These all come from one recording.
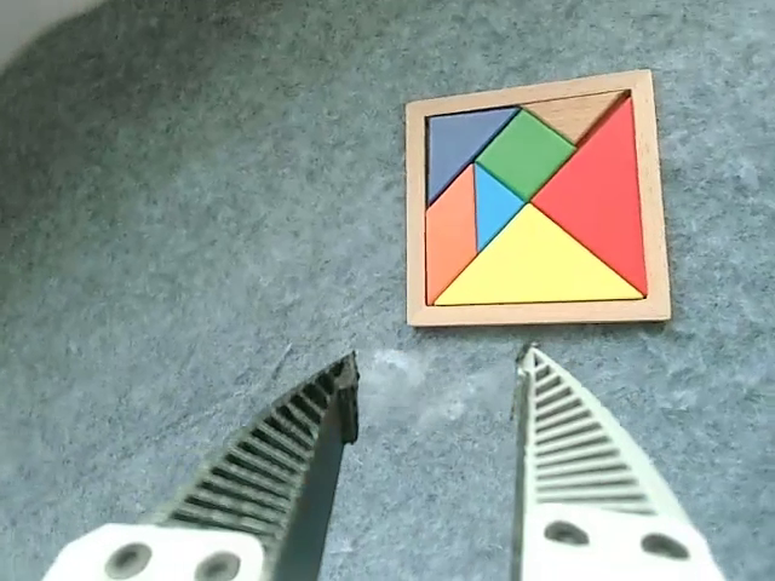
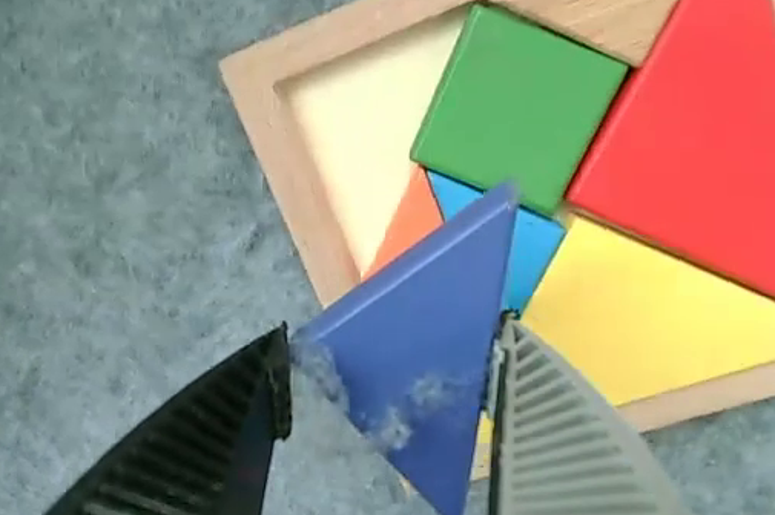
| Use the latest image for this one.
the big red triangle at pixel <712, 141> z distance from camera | 148 millimetres. |
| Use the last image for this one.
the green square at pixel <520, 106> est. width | 34 millimetres. |
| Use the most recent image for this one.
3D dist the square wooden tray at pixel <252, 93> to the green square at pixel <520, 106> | 59 millimetres. |
